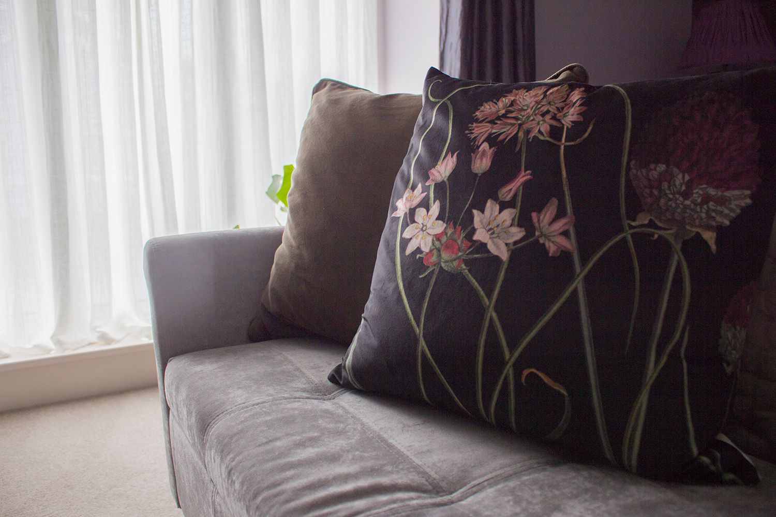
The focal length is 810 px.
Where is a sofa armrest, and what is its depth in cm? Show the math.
Location: (205, 294)
Opposite edges: (172, 492), (233, 231)
Apparent span = √((233 - 172)² + (492 - 231)²) = 268 px
Actual span ≈ 46.0 cm
Distance from the camera = focal length · actual span / apparent span = 810 · 46.0 / 268 = 139.0 cm
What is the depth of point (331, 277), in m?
1.269
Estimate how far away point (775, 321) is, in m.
0.922
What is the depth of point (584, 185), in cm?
91.0
